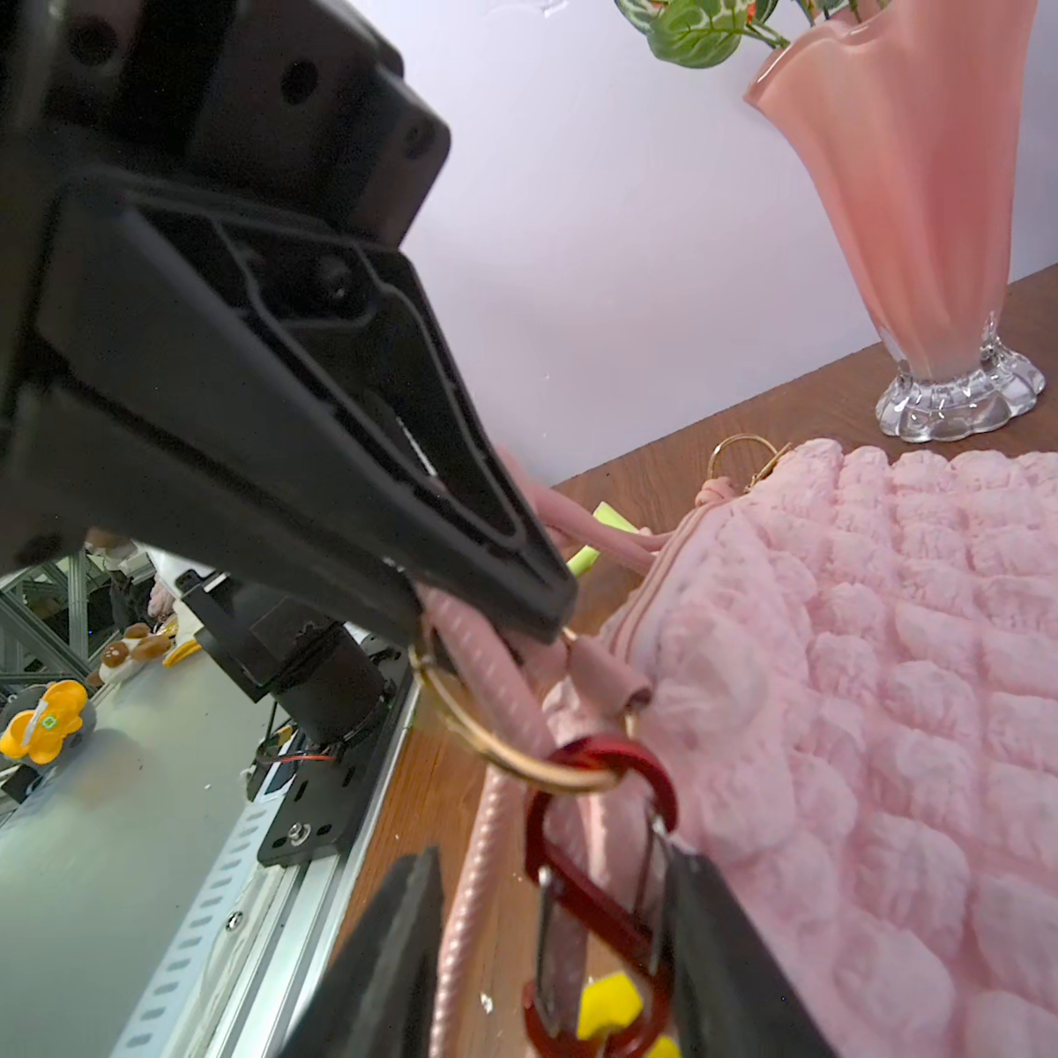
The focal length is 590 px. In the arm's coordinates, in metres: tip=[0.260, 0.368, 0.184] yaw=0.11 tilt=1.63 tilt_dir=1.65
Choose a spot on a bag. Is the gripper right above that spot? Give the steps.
Bag: pixel (988, 733)
Where the gripper would land: (533, 867)
Offset right in the picture ≈ 0.102 m
Offset up in the picture ≈ 0.054 m
Picture right, in the arm's axes = (cos(yaw), sin(yaw)) = (cos(0.11), sin(0.11)) = (0.994, 0.110)
Picture up, in the arm's axes = (-sin(yaw), cos(yaw)) = (-0.110, 0.994)
Move = offset right × picture right + offset up × picture up = 0.102 × (0.994, 0.110) + 0.054 × (-0.110, 0.994) = (0.095, 0.065) m
Target = tip + move = (0.260, 0.368) + (0.095, 0.065) = (0.355, 0.433) m
Distance to move = √(0.095² + 0.065²) = 0.115 m
Lined up (within 0.02 m)? 0.115 ≥ 0.02, so no
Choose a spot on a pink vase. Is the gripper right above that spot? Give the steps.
Pink vase: pixel (914, 229)
Where the gripper would land: (533, 867)
Offset right in the picture ≈ 0.243 m
Offset up in the picture ≈ 0.314 m
Picture right, in the arm's axes = (cos(yaw), sin(yaw)) = (cos(0.11), sin(0.11)) = (0.994, 0.110)
Picture up, in the arm's axes = (-sin(yaw), cos(yaw)) = (-0.110, 0.994)
Move = offset right × picture right + offset up × picture up = 0.243 × (0.994, 0.110) + 0.314 × (-0.110, 0.994) = (0.207, 0.339) m
Target = tip + move = (0.260, 0.368) + (0.207, 0.339) = (0.467, 0.707) m
Distance to move = √(0.207² + 0.339²) = 0.397 m
Lined up (within 0.02 m)? 0.397 ≥ 0.02, so no
